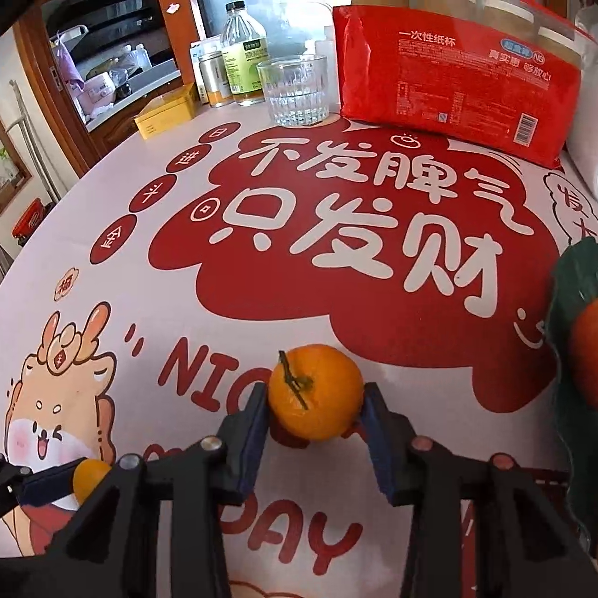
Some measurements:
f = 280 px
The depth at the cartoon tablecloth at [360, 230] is 180 millimetres.
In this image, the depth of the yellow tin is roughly 334 millimetres.
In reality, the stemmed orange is 37 millimetres wide.
